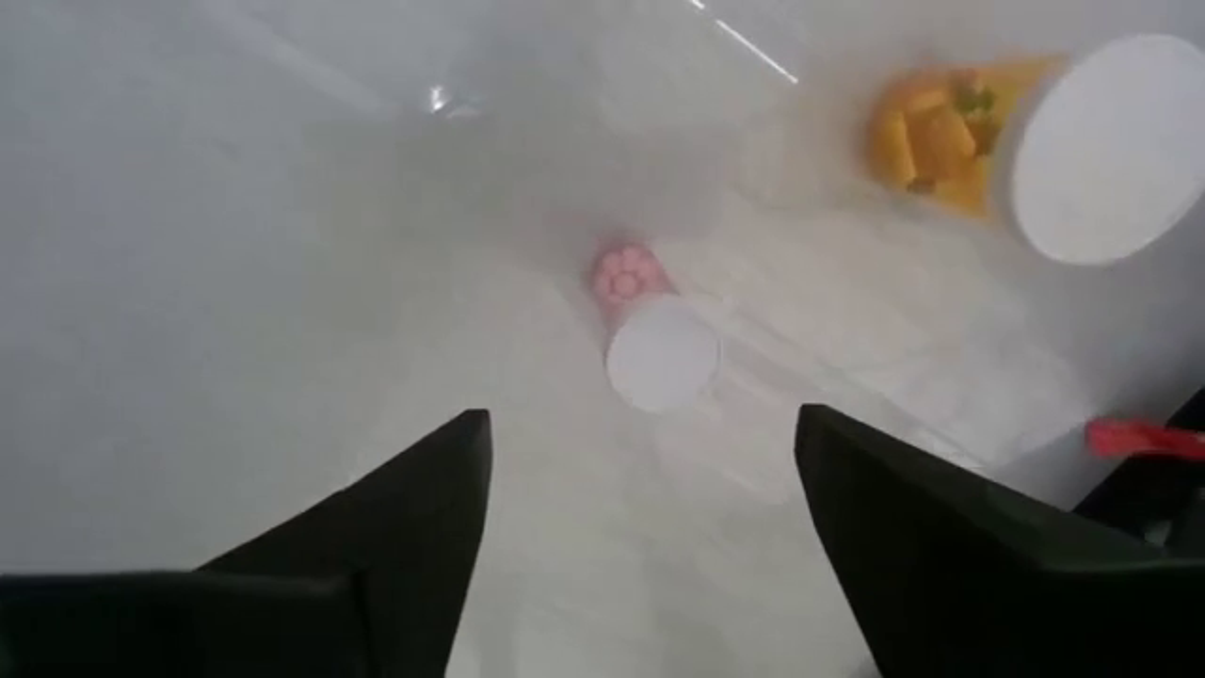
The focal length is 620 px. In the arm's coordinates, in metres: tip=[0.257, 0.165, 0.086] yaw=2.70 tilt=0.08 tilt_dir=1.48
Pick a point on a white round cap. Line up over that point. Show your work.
White round cap: at (658, 349)
Going straight down, the gripper lands at: (646, 394)
Gap right in the image ~ 0.002 m
Gap up in the image ~ 0.010 m
Image right, in the arm's axes = (cos(yaw), sin(yaw)) = (cos(2.70), sin(2.70)) = (-0.904, 0.427)
Image up, in the arm's axes = (-sin(yaw), cos(yaw)) = (-0.427, -0.904)
Move = gap right * image right + gap up * image up = 0.002 * (-0.904, 0.427) + 0.010 * (-0.427, -0.904) = (-0.006, -0.008) m
Target = tip + move = (0.257, 0.165) + (-0.006, -0.008) = (0.251, 0.157) m
Distance to move = sqrt((-0.006)**2 + (-0.008)**2) = 0.010 m
Lined up to begin with (within 0.02 m)? 0.010 < 0.02, so yes
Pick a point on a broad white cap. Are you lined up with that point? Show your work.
Broad white cap: at (1055, 140)
Going straight down, the gripper lands at: (646, 394)
Gap right in the image ~ 0.074 m
Gap up in the image ~ 0.048 m
Image right, in the arm's axes = (cos(yaw), sin(yaw)) = (cos(2.70), sin(2.70)) = (-0.904, 0.427)
Image up, in the arm's axes = (-sin(yaw), cos(yaw)) = (-0.427, -0.904)
Move = gap right * image right + gap up * image up = 0.074 * (-0.904, 0.427) + 0.048 * (-0.427, -0.904) = (-0.087, -0.012) m
Target = tip + move = (0.257, 0.165) + (-0.087, -0.012) = (0.170, 0.153) m
Distance to move = sqrt((-0.087)**2 + (-0.012)**2) = 0.088 m
Lined up (within 0.02 m)? 0.088 >= 0.02, so no
